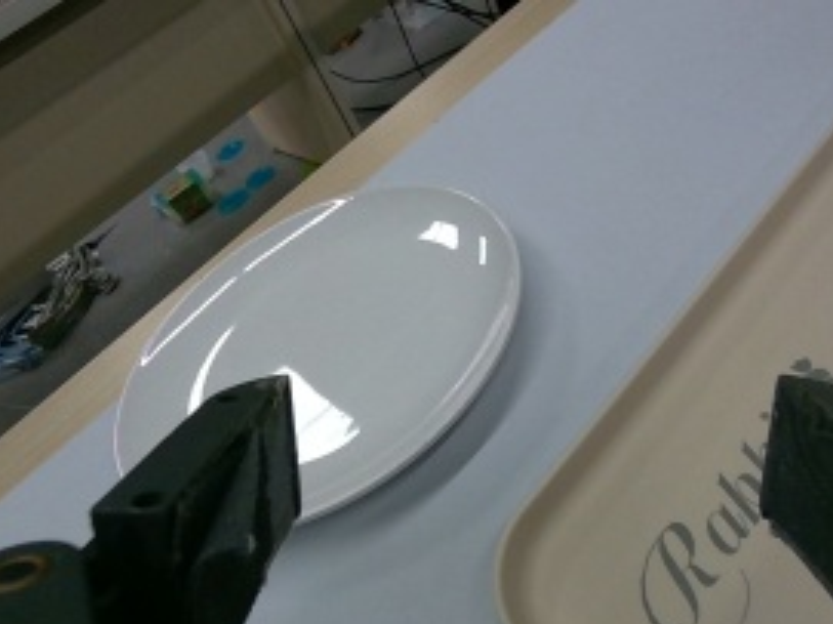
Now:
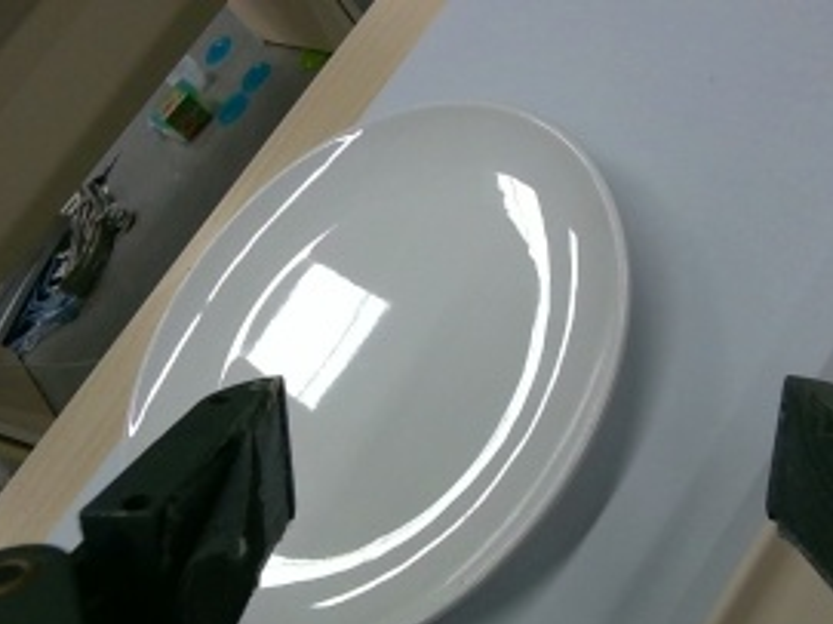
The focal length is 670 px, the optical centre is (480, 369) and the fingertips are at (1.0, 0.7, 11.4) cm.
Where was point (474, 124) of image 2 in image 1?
[434, 200]
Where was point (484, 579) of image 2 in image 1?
[380, 481]
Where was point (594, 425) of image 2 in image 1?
[479, 380]
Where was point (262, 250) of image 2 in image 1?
[250, 280]
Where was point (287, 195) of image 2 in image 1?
[283, 237]
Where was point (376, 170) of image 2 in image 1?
[357, 226]
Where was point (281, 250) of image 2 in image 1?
[267, 279]
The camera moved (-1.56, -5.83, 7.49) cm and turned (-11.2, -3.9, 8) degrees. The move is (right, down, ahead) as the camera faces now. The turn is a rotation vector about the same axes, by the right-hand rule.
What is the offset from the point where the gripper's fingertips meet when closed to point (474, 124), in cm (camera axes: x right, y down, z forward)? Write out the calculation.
In image 1: (434, 200)
Lens distortion: small
With the camera's turn undone = (434, 200) rotated by (11.2, 3.9, -8) degrees = (444, 58)
Parallax in y = 58 - 124 = -66 px
Pixels from centre = 58 - 369 = -311 px
Depth = (focal length * move down - pixels from centre * move ahead) / parallax = (670 * (-5.83) - (-311) * 7.49) / (-66) = (-3906.1 - (-2329.39)) / (-66) = -1576.71 / (-66) = 23.9 cm
Right of the camera = (x - centre x) * depth / focal length = (474 - 480) * 23.9 / 670 = -0.2 cm
Down from the camera = (y - centre y) * depth / focal length = (124 - 369) * 23.9 / 670 = -8.7 cm
Offset = (right, down, depth) - fingertips = (-0.2, -8.7, 23.9) - (1.0, 0.7, 11.4) = (-1.2, -9.4, 12.5) cm
Between the fingers? no
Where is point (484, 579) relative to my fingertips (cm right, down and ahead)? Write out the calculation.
In image 1: (380, 481)
Lens distortion: small
With the camera's turn undone = (380, 481) rotated by (11.2, 3.9, -8) degrees = (434, 358)
Parallax in y = 358 - 579 = -221 px
Pixels from centre = 358 - 369 = -11 px
Depth = (focal length * move down - pixels from centre * move ahead) / parallax = (670 * (-5.83) - (-11) * 7.49) / (-221) = (-3906.1 - (-82.39)) / (-221) = -3823.71 / (-221) = 17.3 cm
Right of the camera = (x - centre x) * depth / focal length = (484 - 480) * 17.3 / 670 = 0.1 cm
Down from the camera = (y - centre y) * depth / focal length = (579 - 369) * 17.3 / 670 = 5.4 cm
Offset = (right, down, depth) - fingertips = (0.1, 5.4, 17.3) - (1.0, 0.7, 11.4) = (-0.9, 4.7, 5.9) cm
Between the fingers? no
